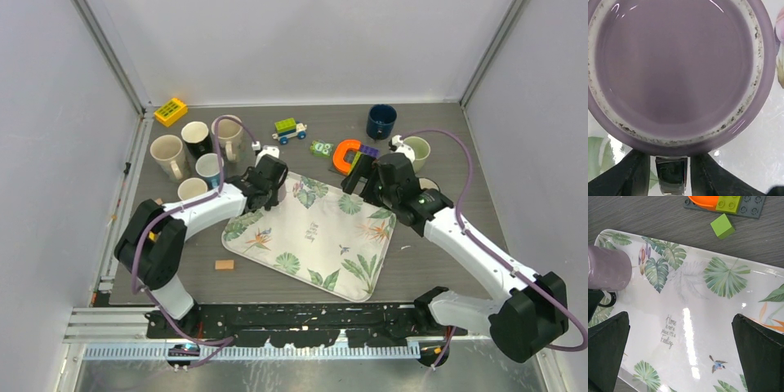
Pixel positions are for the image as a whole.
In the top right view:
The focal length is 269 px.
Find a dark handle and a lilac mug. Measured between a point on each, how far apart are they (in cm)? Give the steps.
Dark handle: at (671, 179), depth ≈ 14.7 cm
Lilac mug: at (674, 55), depth ≈ 10.5 cm
Difference in the image plane ≈ 5.8 cm
Depth difference = 14.7 - 10.5 = 4.2 cm
Straight-line distance = √(difference in the image plane² + depth difference²) = √(5.8² + 4.2²) = 7.2 cm
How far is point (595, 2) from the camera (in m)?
0.10
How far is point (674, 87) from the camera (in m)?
0.11
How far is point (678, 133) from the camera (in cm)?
10.8
